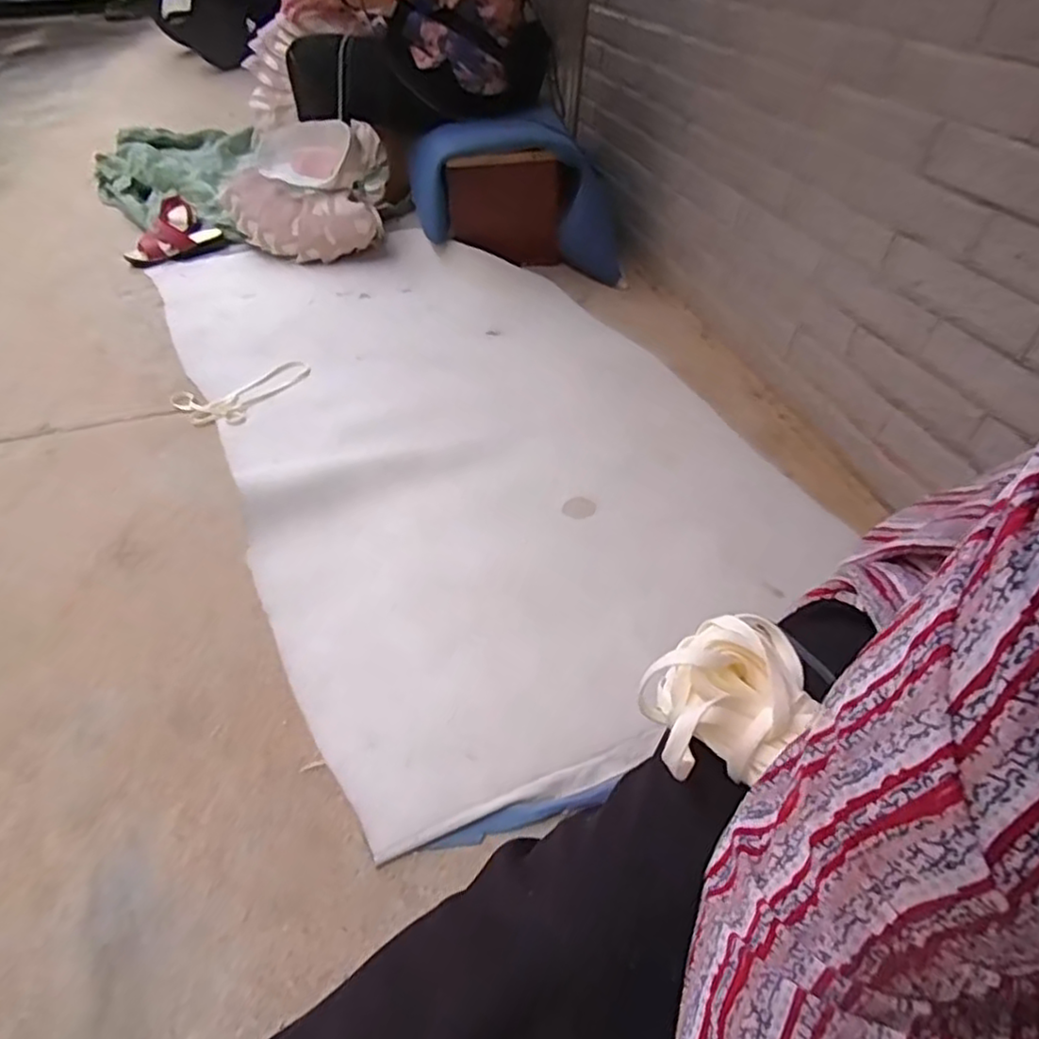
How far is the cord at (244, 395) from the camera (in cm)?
120.9
